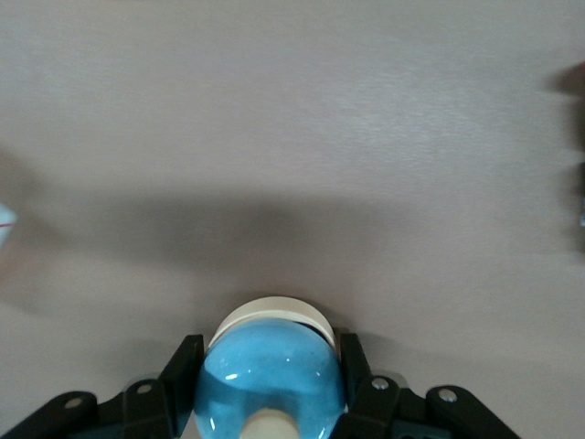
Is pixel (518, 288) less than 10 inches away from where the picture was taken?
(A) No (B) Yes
(B)
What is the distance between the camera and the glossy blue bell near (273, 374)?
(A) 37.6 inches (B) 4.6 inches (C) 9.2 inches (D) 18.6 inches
(B)
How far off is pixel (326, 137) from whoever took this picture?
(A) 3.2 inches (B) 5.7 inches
(B)
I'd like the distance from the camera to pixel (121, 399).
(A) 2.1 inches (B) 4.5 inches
(B)
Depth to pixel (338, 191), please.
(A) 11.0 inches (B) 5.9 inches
(B)
